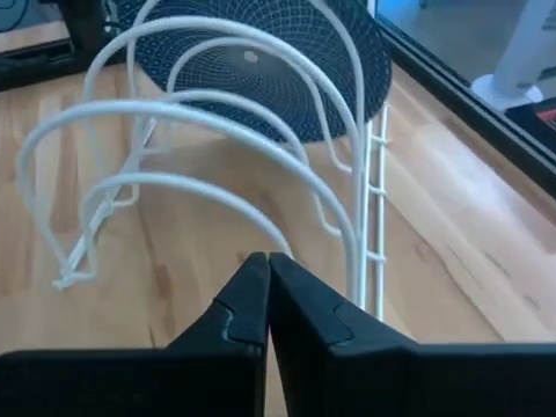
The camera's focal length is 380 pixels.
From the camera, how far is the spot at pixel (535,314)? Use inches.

About 11.1 in from the camera.

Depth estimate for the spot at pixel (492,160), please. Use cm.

Close to 38.2 cm.

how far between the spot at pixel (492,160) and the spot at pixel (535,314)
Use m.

They're about 0.158 m apart.

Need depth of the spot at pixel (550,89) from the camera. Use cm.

Somewhere near 183.6 cm.

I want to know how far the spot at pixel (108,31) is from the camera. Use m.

About 0.487 m from the camera.

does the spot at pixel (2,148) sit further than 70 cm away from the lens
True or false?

False.

